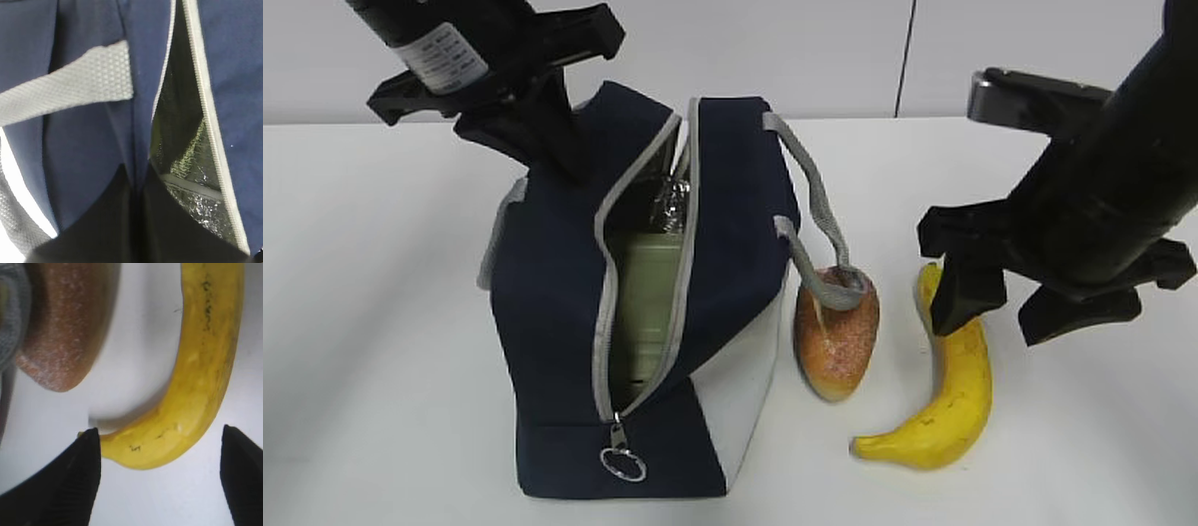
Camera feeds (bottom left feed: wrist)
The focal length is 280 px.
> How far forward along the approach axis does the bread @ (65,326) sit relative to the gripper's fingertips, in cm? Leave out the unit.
9.6
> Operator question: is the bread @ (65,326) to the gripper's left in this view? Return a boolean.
true
